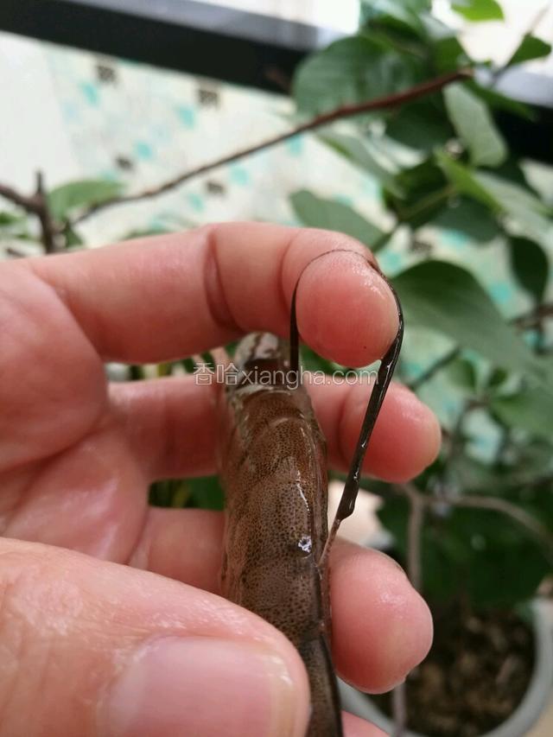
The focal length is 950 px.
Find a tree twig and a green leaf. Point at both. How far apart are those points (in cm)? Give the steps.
Tree twig: at (288, 135), depth ≈ 30.3 cm
Green leaf: at (460, 313), depth ≈ 28.3 cm
Gap across the image ≈ 7.7 cm
Depth gap = 30.3 - 28.3 = 2.0 cm
Distance = √(gap across the image² + depth gap²) = √(7.7² + 2.0²) = 8.0 cm
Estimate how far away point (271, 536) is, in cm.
21.7
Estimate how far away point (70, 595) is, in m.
0.20
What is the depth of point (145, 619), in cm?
20.0
